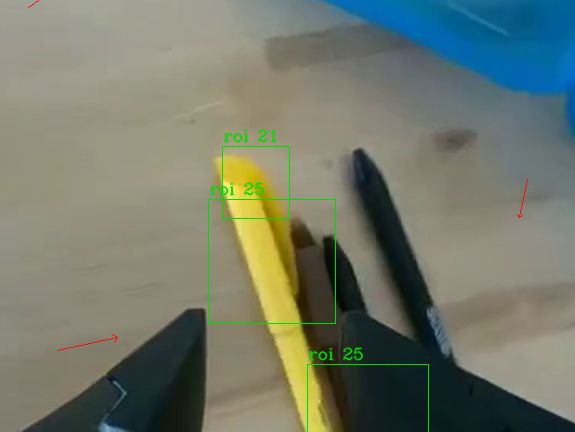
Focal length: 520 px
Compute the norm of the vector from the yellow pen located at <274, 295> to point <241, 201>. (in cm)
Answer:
3.5 cm
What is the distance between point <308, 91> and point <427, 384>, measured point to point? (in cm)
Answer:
13.9 cm
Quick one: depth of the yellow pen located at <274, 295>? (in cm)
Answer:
18.0 cm
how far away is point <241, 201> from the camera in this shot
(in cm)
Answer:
17.6 cm
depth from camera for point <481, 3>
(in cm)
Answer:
21.5 cm
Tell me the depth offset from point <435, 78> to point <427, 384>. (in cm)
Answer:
-13.6 cm
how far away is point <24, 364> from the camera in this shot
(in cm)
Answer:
15.9 cm
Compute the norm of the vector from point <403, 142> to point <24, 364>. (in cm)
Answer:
15.8 cm
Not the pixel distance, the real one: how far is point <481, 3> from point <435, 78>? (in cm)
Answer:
3.6 cm
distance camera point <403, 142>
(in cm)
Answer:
20.4 cm
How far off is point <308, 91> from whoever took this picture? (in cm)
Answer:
19.3 cm
